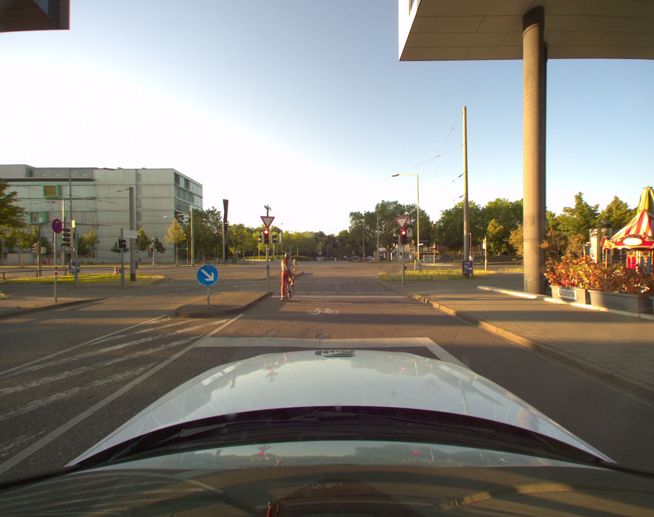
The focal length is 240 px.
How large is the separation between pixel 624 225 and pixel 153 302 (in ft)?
53.9

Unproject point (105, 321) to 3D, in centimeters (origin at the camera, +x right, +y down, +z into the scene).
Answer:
(-600, 168, 650)

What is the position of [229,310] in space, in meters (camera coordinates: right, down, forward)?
(-2.88, 1.49, 6.93)

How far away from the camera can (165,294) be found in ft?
38.8

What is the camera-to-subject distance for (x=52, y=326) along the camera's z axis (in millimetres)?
6094

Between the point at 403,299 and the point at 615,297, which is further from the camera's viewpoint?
the point at 403,299

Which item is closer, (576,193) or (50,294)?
(50,294)

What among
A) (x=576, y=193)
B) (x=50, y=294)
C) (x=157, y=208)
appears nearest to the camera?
(x=50, y=294)

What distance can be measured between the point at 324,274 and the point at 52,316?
56.8ft

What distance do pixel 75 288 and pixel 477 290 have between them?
21.2 meters

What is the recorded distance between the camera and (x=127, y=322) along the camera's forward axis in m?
6.25

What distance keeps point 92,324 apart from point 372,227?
60634 millimetres

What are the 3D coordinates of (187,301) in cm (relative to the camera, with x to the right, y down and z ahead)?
(-544, 164, 921)

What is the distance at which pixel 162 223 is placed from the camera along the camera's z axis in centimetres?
6866

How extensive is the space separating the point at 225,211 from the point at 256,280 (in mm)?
60905

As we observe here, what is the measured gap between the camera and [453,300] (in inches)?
322

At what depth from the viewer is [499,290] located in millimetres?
10089

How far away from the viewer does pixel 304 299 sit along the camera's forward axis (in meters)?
9.33

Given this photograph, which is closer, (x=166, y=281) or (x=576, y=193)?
(x=166, y=281)

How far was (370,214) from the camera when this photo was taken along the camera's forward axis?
6736 centimetres

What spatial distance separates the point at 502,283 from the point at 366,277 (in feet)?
29.4

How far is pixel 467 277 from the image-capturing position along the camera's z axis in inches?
654

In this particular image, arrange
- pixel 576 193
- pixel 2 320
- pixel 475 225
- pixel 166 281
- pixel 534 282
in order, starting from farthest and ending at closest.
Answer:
pixel 475 225
pixel 576 193
pixel 166 281
pixel 534 282
pixel 2 320
